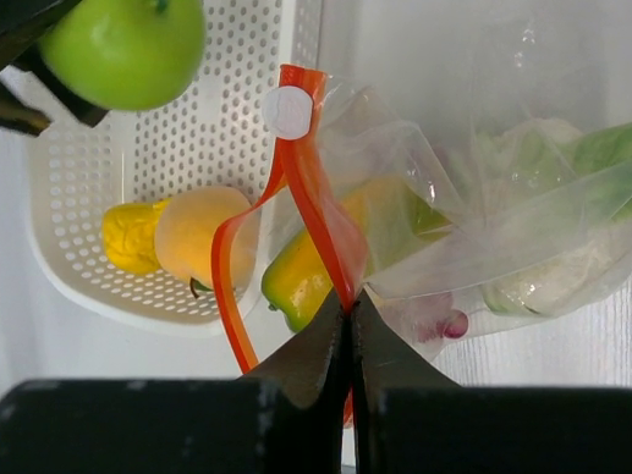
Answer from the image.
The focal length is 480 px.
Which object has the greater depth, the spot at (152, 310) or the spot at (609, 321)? The spot at (152, 310), I'd say.
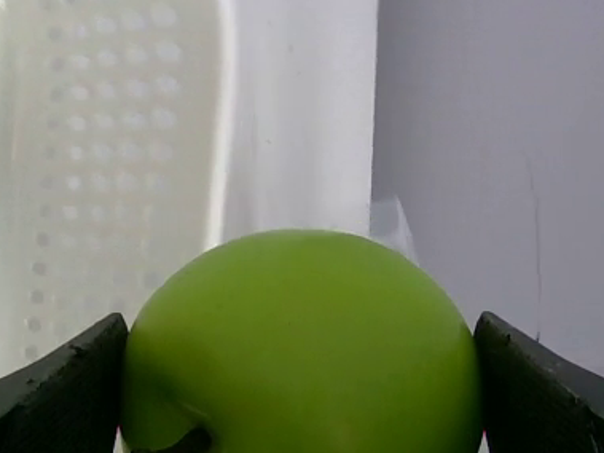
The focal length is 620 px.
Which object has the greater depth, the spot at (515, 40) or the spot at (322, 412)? The spot at (515, 40), I'd say.
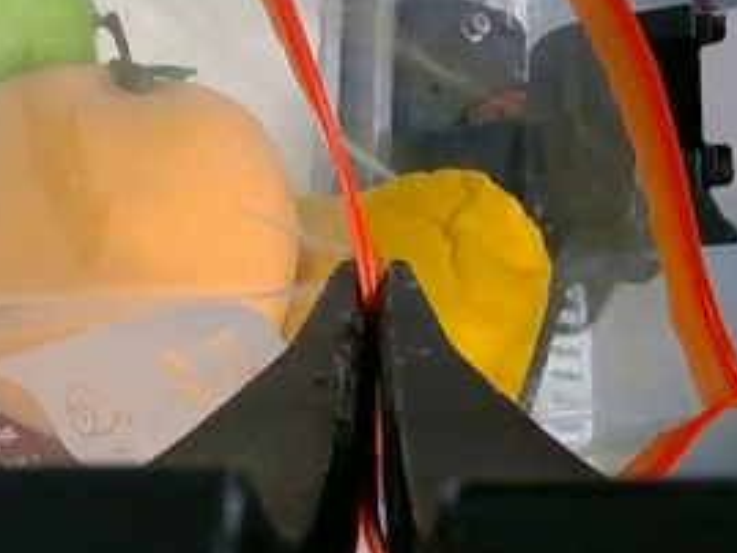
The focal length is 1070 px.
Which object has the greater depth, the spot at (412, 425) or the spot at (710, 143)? The spot at (710, 143), I'd say.
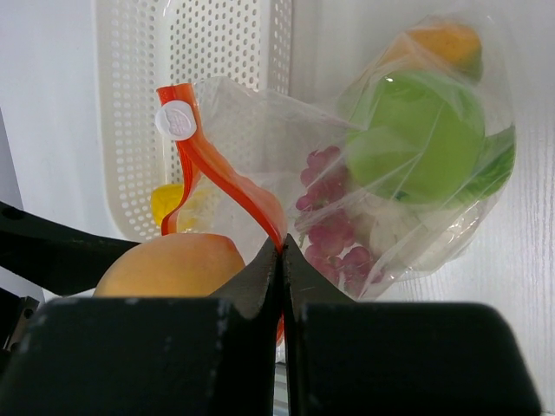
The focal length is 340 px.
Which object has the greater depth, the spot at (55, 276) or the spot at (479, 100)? The spot at (479, 100), I'd say.
